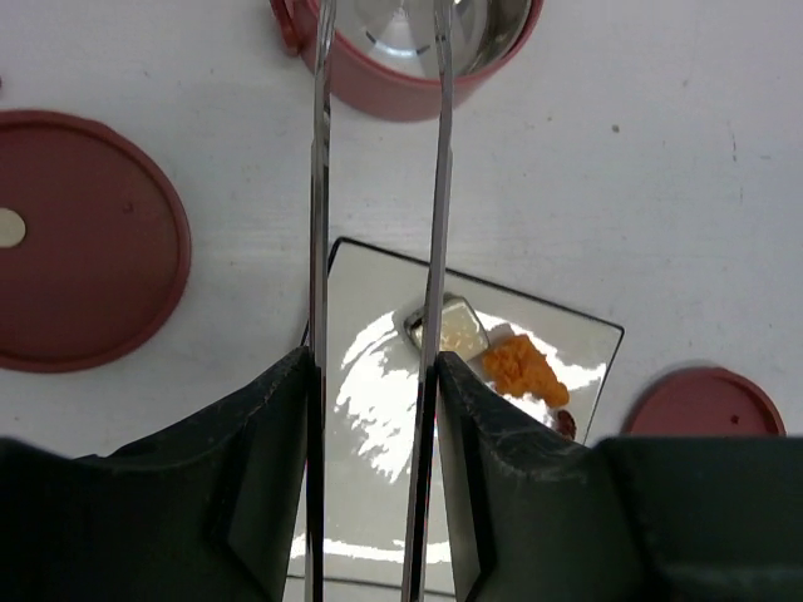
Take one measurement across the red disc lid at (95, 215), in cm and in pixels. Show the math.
Actual span ≈ 13.7 cm
Opposite edges: (95, 123), (95, 365)
Apparent span = 365 - 123 = 242 px
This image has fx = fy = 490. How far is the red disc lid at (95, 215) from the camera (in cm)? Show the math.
Distance = focal length · actual span / apparent span = 490 · 13.7 / 242 = 27.7 cm
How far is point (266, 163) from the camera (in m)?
0.31
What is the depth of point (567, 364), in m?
0.35
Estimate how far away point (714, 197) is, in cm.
39.1
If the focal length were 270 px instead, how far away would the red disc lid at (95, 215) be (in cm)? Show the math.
Distance = focal length · actual span / apparent span = 270 · 13.7 / 242 = 15.3 cm
